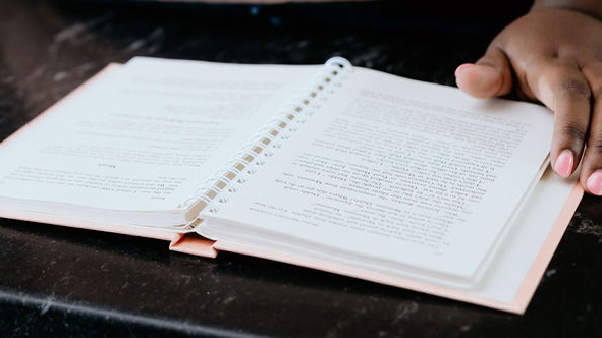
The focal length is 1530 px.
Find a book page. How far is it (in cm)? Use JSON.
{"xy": [138, 136], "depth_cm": 71.8}
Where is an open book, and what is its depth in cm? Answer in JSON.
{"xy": [291, 172], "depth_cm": 66.3}
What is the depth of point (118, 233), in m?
0.655
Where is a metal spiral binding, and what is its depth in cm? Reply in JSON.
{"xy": [269, 138], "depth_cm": 69.0}
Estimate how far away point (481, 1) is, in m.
0.858
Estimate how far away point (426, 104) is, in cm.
73.0
